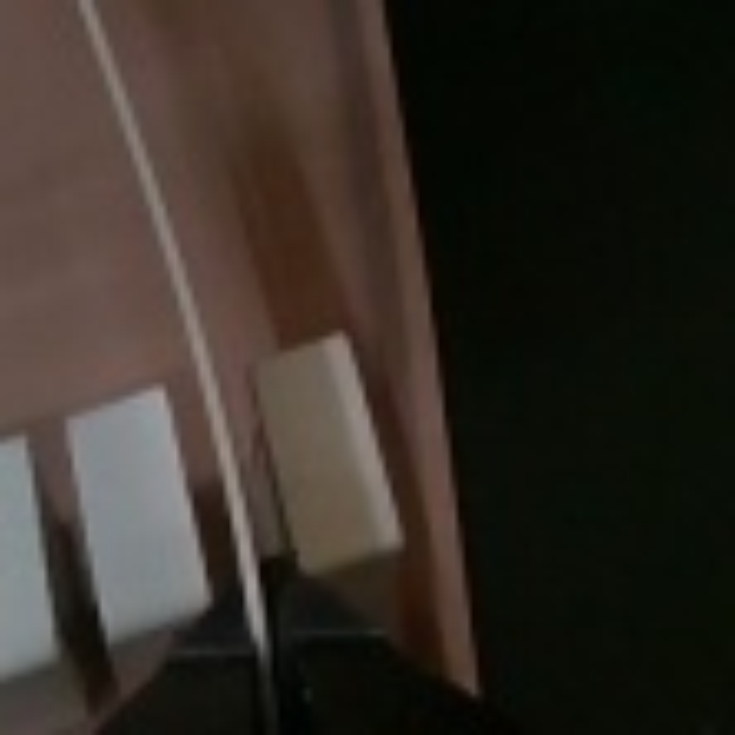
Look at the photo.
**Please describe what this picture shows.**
The picture shows pale rectangular blocks on a brownish-pink surface, with a thin light-coloured line running down to a dark gripper at the bottom and a very dark area on the right.

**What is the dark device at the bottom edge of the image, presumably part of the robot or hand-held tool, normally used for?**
It is normally used for grasping and holding objects.

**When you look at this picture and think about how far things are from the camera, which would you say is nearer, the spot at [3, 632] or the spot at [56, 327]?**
The spot at [3, 632].

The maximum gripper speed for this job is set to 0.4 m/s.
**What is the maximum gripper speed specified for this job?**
The maximum gripper speed is 0.4 m/s.

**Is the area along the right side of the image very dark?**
Yes, it is nearly black.

